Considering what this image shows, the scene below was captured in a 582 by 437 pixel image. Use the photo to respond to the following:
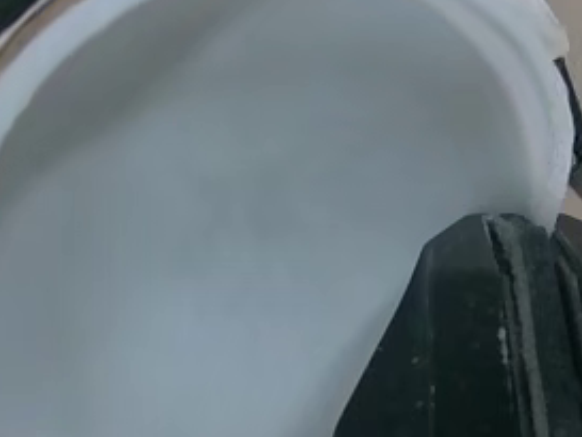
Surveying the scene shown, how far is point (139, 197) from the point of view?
101 millimetres

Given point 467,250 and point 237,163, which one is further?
point 237,163

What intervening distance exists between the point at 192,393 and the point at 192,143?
0.029 meters

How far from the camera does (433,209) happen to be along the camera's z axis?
0.335 feet

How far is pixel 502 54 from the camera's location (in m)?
0.088

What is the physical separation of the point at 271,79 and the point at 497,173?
0.028 metres

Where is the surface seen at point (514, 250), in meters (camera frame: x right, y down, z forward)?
(0.021, 0.003, 0.076)

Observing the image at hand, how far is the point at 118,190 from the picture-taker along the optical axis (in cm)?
9.9

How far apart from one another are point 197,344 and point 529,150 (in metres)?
0.046

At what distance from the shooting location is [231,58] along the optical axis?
9.3 centimetres

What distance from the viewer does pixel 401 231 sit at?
105 mm

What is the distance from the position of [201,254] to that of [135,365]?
0.048 ft

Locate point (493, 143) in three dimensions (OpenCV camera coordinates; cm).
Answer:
(2.4, -0.9, 9.5)

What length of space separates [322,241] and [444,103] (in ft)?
0.080

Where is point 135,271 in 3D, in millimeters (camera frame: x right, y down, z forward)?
(-17, 6, 102)

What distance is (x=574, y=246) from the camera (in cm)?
7.5

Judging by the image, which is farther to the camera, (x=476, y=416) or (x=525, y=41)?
(x=525, y=41)

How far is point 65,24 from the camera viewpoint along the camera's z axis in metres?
0.069

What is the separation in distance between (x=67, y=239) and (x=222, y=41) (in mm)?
27

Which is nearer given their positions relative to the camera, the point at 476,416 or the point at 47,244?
the point at 476,416

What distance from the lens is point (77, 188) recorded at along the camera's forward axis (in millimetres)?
96
